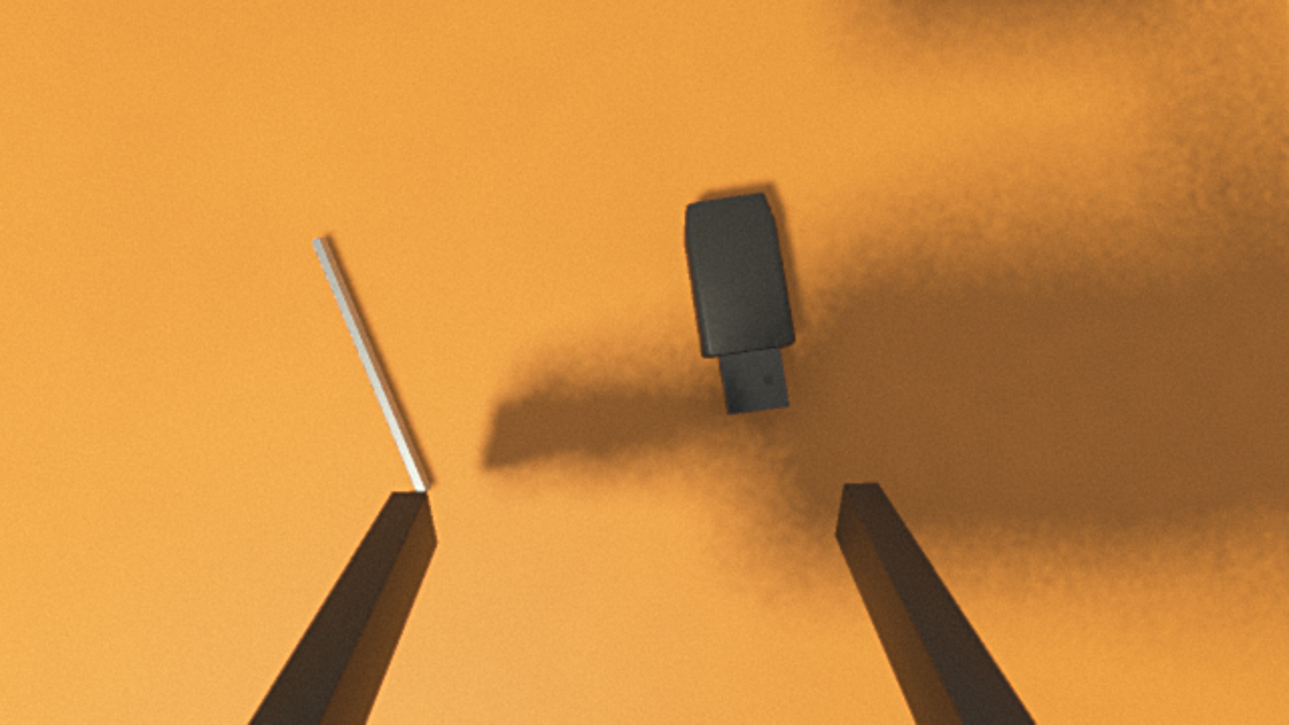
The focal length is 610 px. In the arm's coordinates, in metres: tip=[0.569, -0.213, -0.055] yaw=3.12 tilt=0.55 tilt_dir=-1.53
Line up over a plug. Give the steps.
Plug: pixel (740, 297)
Going straight down, the gripper lands at: (640, 499)
Offset right in the picture ≈ 0.020 m
Offset up in the picture ≈ 0.039 m
Picture right, in the arm's axes = (cos(yaw), sin(yaw)) = (cos(3.12), sin(3.12)) = (-1.000, 0.022)
Picture up, in the arm's axes = (-sin(yaw), cos(yaw)) = (-0.022, -1.000)
Move = offset right × picture right + offset up × picture up = 0.020 × (-1.000, 0.022) + 0.039 × (-0.022, -1.000) = (-0.021, -0.039) m
New position = tip + move = (0.569, -0.213) + (-0.021, -0.039) = (0.548, -0.252) m
Length of the move = √((-0.021)² + (-0.039)²) = 0.044 m
Lined up to begin with (within 0.02 m)? 0.044 ≥ 0.02, so no
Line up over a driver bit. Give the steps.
Driver bit: pixel (371, 365)
Going straight down, the gripper lands at: (640, 499)
Offset right in the picture ≈ -0.055 m
Offset up in the picture ≈ 0.028 m
Picture right, in the arm's axes = (cos(yaw), sin(yaw)) = (cos(3.12), sin(3.12)) = (-1.000, 0.022)
Picture up, in the arm's axes = (-sin(yaw), cos(yaw)) = (-0.022, -1.000)
Move = offset right × picture right + offset up × picture up = -0.055 × (-1.000, 0.022) + 0.028 × (-0.022, -1.000) = (0.054, -0.029) m
New position = tip + move = (0.569, -0.213) + (0.054, -0.029) = (0.623, -0.242) m
Length of the move = √(0.054² + (-0.029)²) = 0.061 m
Lined up to begin with (within 0.02 m)? 0.061 ≥ 0.02, so no
